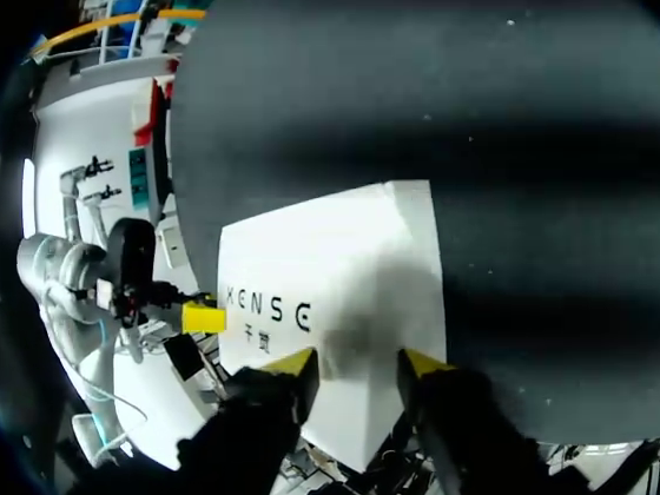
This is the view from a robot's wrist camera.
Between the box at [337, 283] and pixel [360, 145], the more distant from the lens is pixel [360, 145].
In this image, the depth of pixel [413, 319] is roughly 12 cm.
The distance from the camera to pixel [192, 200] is 46 cm.
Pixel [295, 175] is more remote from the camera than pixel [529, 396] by 10 cm.
